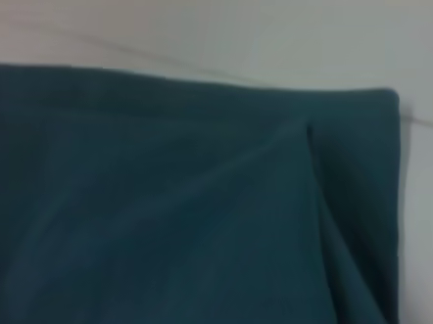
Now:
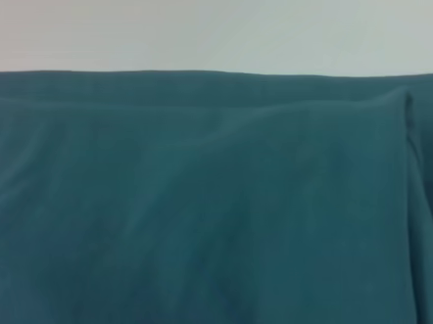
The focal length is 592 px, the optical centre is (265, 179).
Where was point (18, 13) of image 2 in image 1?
out of view
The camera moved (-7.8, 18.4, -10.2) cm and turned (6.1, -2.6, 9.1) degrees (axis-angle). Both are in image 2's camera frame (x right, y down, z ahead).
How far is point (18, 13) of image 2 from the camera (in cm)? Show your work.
In image 1: out of view, so can't triangulate
Depth by eye ≈ 46.2 cm
